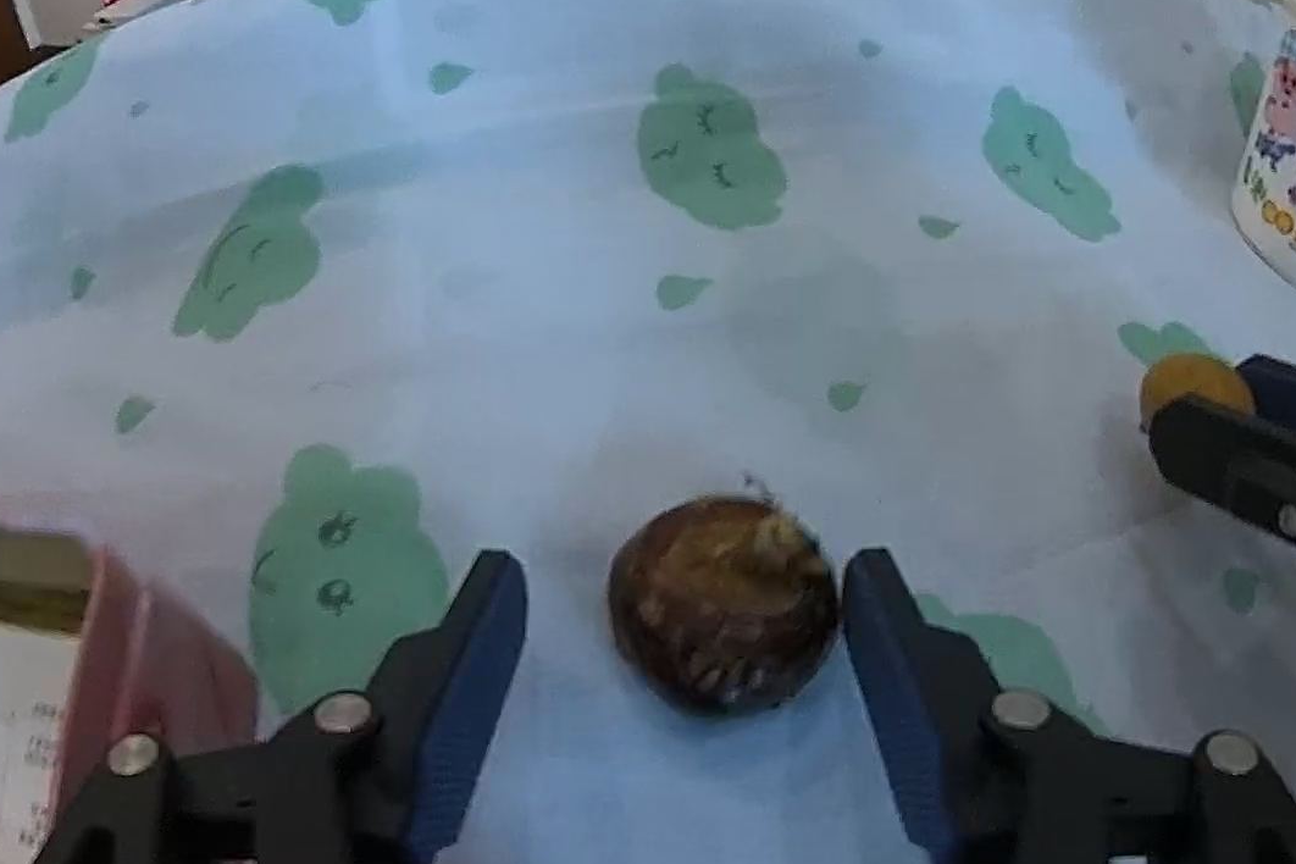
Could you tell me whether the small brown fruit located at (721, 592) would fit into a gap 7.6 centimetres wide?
Yes
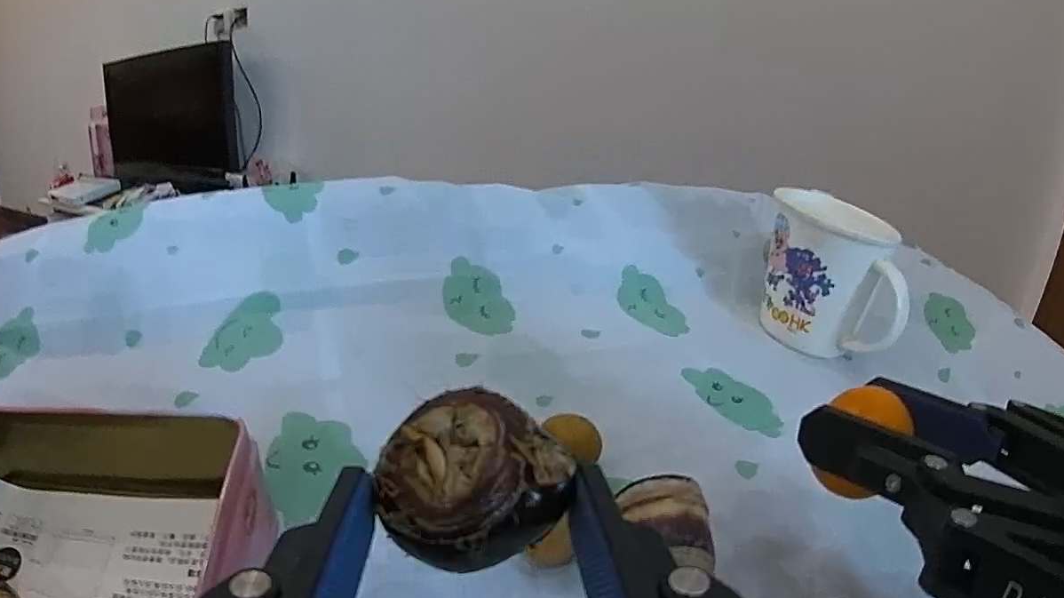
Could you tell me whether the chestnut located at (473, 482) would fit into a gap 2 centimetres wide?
No
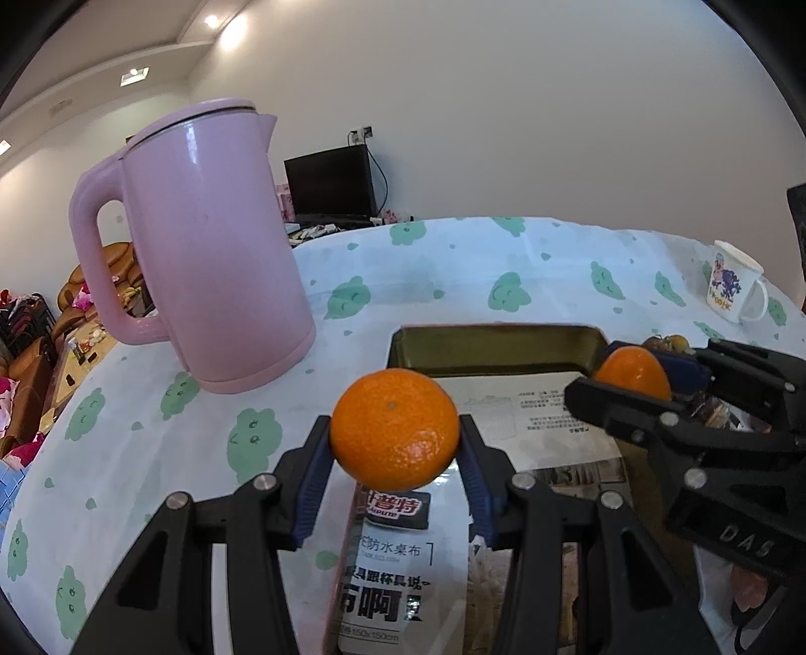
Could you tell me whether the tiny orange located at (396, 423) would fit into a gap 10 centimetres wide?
Yes
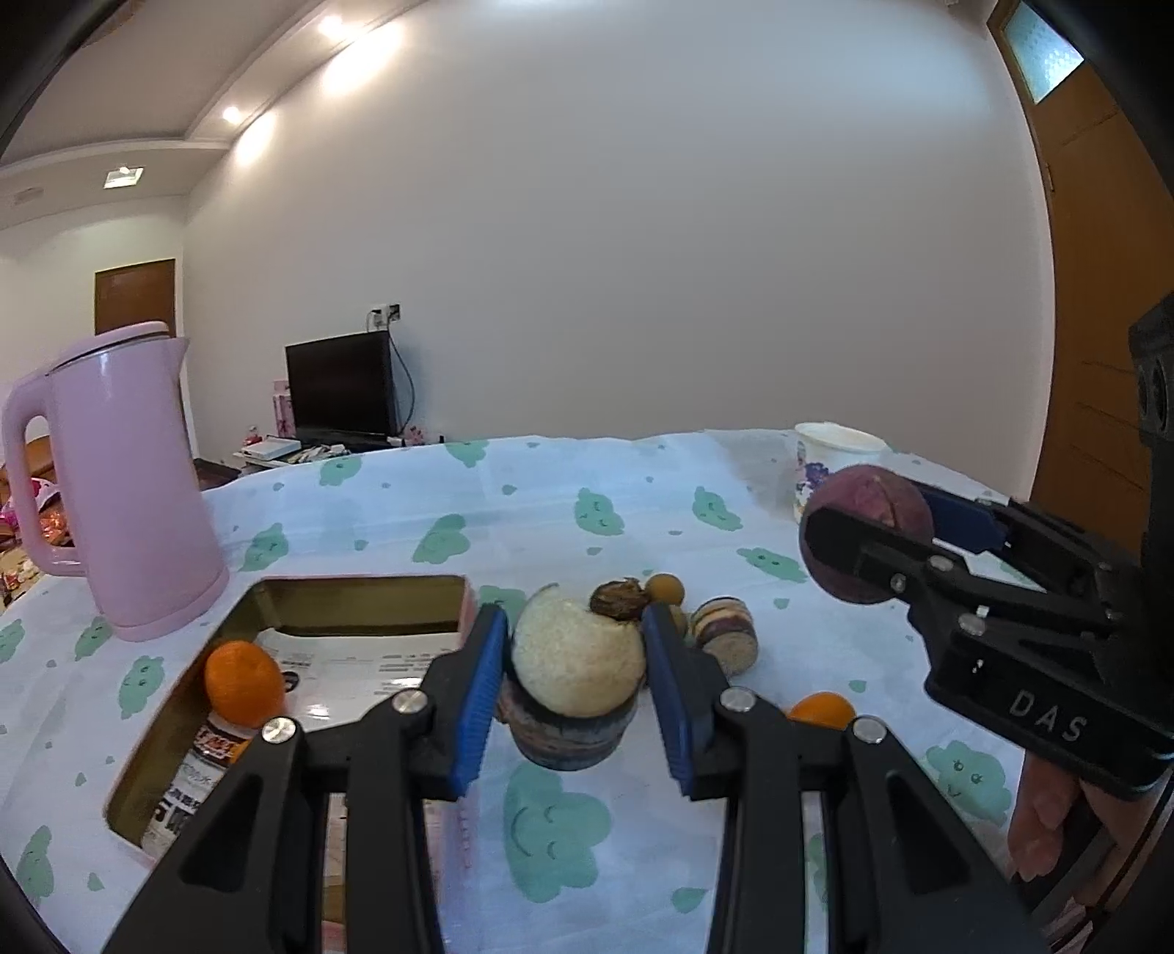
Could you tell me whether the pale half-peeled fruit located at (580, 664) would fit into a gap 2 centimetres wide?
No
